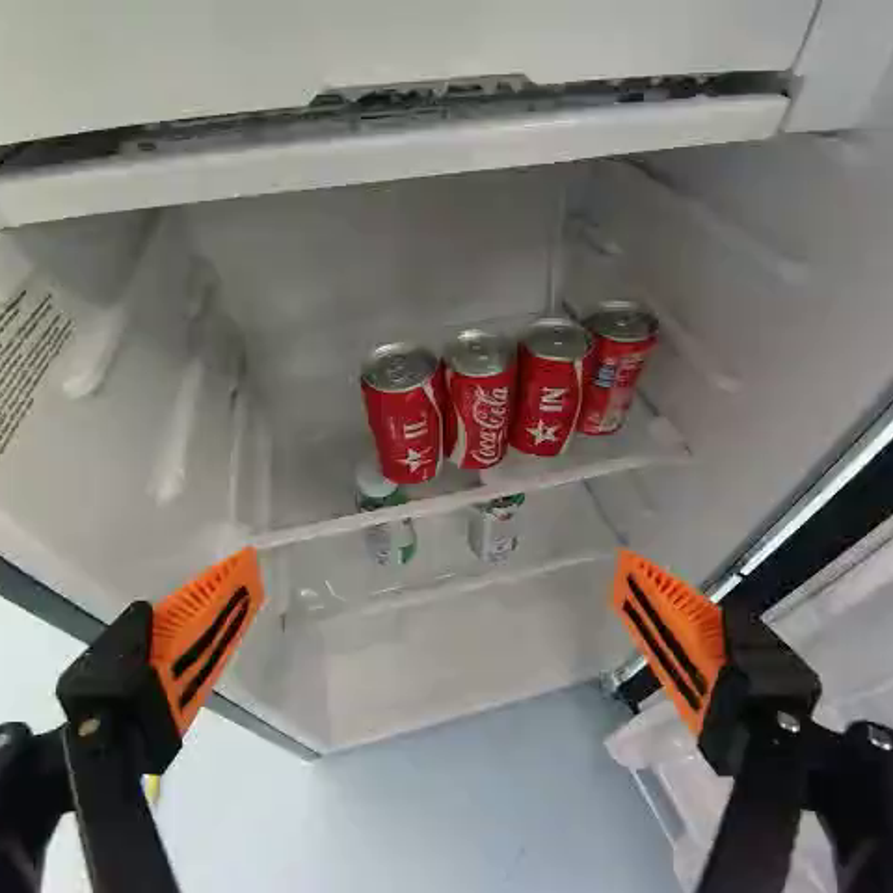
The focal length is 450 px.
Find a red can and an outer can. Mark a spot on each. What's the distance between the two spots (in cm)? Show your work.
Red can: pixel (402, 382), depth ~ 29.9 cm
Outer can: pixel (555, 345), depth ~ 31.8 cm
Gap in the image plane ~ 11.2 cm
Depth gap = 31.8 - 29.9 = 1.9 cm
Distance = sqrt(gap in the image plane**2 + depth gap**2) = sqrt(11.2**2 + 1.9**2) = 11.4 cm
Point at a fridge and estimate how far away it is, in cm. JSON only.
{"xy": [162, 224], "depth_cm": 33.7}
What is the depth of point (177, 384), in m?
0.321
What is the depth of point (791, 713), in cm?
10.8
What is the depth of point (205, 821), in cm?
53.7
